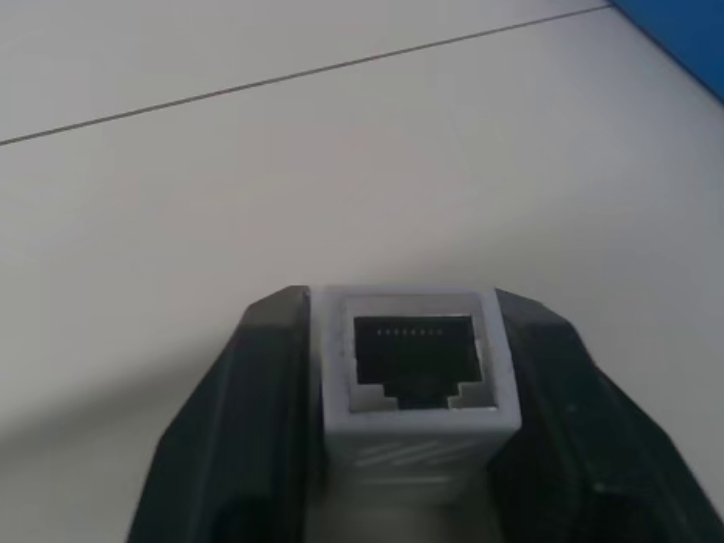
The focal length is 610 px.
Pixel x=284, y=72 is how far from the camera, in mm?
Approximately 136 mm.
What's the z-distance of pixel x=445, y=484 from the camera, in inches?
Approximately 3.2 in.
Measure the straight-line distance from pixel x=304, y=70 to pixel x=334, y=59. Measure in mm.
Approximately 8 mm.
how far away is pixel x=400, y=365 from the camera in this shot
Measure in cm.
Approximately 7.2 cm.
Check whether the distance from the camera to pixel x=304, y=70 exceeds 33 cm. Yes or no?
No.
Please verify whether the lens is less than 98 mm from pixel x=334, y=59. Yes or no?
No.
